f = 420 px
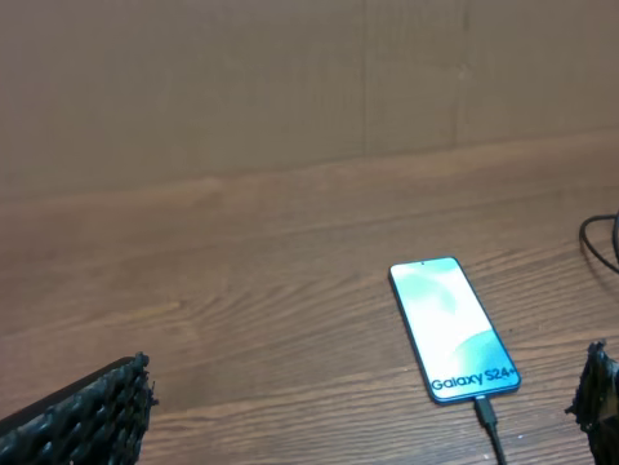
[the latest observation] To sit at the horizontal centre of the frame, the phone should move left.
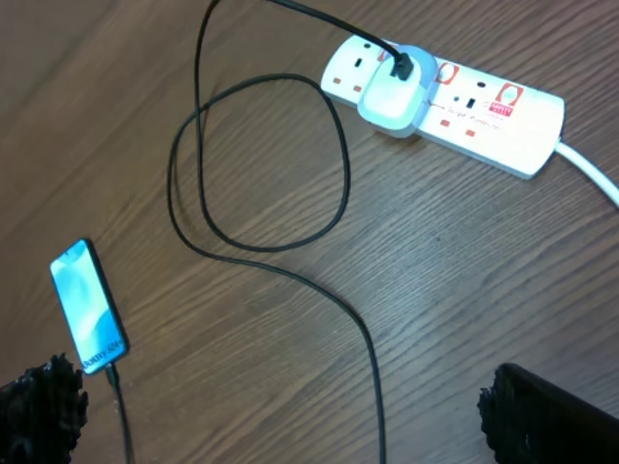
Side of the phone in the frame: left.
